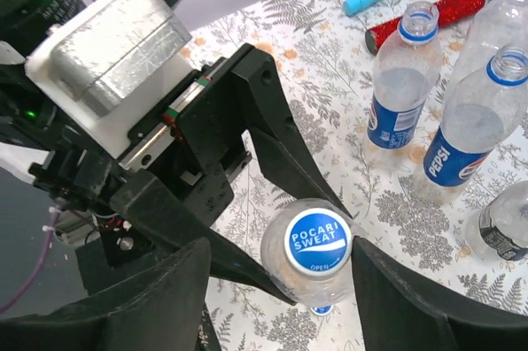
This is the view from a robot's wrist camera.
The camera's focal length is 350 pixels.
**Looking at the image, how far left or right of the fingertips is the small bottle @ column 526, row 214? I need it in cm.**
22.4 cm to the right

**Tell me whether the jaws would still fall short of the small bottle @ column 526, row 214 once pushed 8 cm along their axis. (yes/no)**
yes

